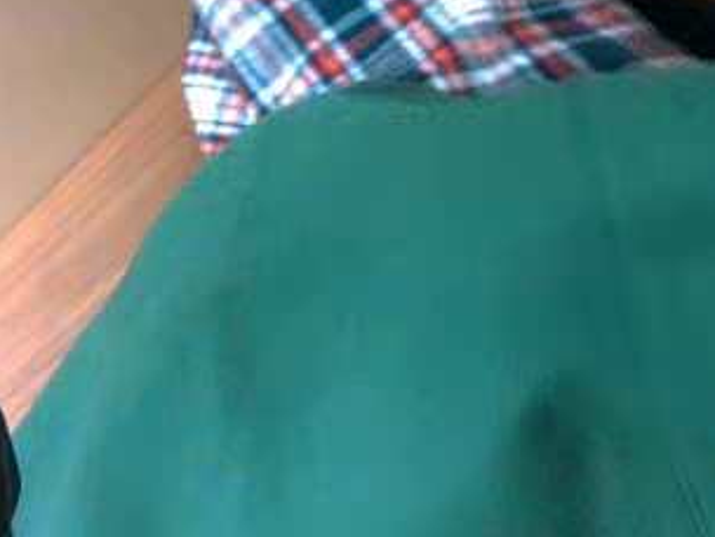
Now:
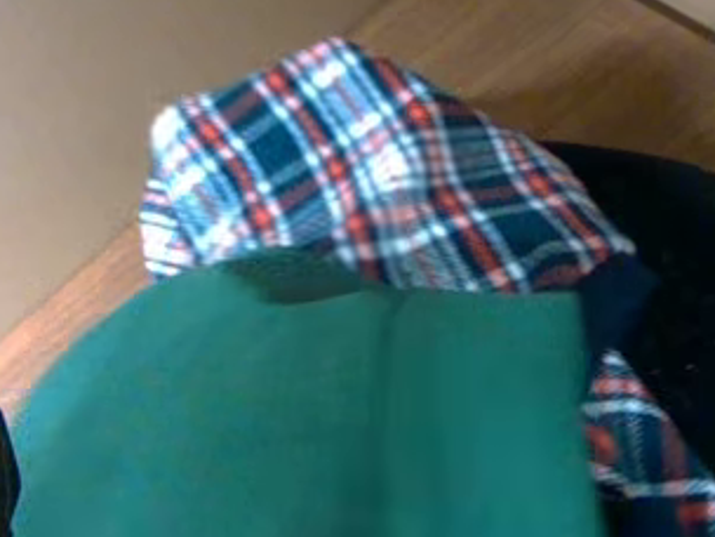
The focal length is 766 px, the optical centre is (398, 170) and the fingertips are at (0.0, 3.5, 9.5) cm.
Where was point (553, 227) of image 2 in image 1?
[630, 51]
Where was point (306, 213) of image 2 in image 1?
[379, 54]
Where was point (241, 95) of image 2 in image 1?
out of view
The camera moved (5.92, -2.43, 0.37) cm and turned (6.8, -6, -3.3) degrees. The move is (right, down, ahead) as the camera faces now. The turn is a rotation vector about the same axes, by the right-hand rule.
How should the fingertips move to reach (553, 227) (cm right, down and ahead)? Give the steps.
In image 1: (630, 51)
Lens distortion: small
Corrected for the turn = (630, 51) rotated by (-6.8, 6, 3.3) degrees = (722, 156)
Disparity in x = 722 − 553 = 169 px
Pixels from centre = 722 − 398 = 324 px
Depth = (focal length × move right − pixels from centre × move ahead) / disparity = (766 × 5.92 − 324 × 0.37) / 169 = (4534.72 − 119.88) / 169 = 4414.84 / 169 = 26.1 cm
Right of the camera = (x − centre x) × depth / focal length = (553 − 398) × 26.1 / 766 = 5.3 cm
Down from the camera = (y − centre y) × depth / focal length = (227 − 170) × 26.1 / 766 = 1.9 cm
Offset = (right, down, depth) − fingertips = (5.3, 1.9, 26.1) − (0.0, 3.5, 9.5) = (5.3, -1.6, 16.6) cm
If I closed now, would that point be between the fingertips? no
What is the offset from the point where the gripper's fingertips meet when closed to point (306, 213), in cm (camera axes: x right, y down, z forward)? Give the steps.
In image 1: (379, 54)
Lens distortion: small
Corrected for the turn = (379, 54) rotated by (-6.8, 6, 3.3) degrees = (463, 147)
Disparity in x = 463 − 306 = 157 px
Pixels from centre = 463 − 398 = 65 px
Depth = (focal length × move right − pixels from centre × move ahead) / disparity = (766 × 5.92 − 65 × 0.37) / 157 = (4534.72 − 24.05) / 157 = 4510.67 / 157 = 28.7 cm
Right of the camera = (x − centre x) × depth / focal length = (306 − 398) × 28.7 / 766 = -3.4 cm
Down from the camera = (y − centre y) × depth / focal length = (213 − 170) × 28.7 / 766 = 1.6 cm
Offset = (right, down, depth) − fingertips = (-3.4, 1.6, 28.7) − (0.0, 3.5, 9.5) = (-3.4, -1.9, 19.2) cm
If I closed now, would that point be between the fingertips? no
